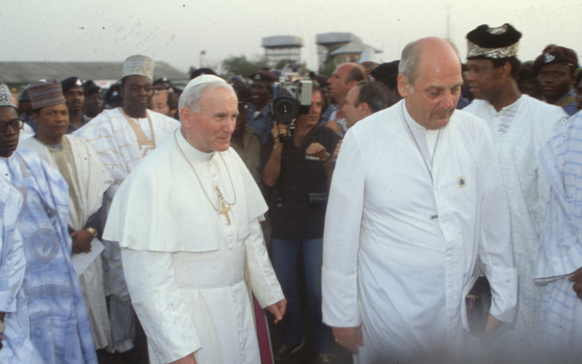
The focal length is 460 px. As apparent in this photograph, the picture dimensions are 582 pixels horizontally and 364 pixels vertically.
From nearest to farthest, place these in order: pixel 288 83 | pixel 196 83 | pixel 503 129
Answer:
pixel 196 83, pixel 503 129, pixel 288 83

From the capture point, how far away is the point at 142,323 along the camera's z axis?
7.55ft

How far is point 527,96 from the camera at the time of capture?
2.99m

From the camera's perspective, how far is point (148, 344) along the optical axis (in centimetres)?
241

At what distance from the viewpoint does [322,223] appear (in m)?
3.65

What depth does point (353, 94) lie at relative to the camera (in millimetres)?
3336

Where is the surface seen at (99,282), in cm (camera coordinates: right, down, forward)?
(-158, 83, 377)

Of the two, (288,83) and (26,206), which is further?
(288,83)

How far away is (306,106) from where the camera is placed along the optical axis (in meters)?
3.58

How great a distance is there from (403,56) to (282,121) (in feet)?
4.40

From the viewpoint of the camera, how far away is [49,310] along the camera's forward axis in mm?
3029

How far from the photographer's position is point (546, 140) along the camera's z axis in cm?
278

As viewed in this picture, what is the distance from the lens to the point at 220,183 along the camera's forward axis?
8.59 ft

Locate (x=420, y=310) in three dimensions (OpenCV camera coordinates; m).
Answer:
(0.64, 0.63, 2.24)

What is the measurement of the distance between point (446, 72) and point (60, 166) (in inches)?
121

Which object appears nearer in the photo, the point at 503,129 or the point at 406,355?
the point at 406,355

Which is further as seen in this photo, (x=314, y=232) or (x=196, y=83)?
(x=314, y=232)

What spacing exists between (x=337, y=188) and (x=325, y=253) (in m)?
0.37

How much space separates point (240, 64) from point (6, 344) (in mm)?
7200

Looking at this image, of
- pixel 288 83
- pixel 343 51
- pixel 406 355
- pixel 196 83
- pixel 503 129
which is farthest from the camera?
pixel 343 51

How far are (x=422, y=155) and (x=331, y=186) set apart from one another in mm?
481

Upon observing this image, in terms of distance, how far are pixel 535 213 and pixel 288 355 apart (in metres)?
2.24

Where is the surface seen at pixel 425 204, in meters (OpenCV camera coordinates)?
(0.65, 0.11, 2.20)
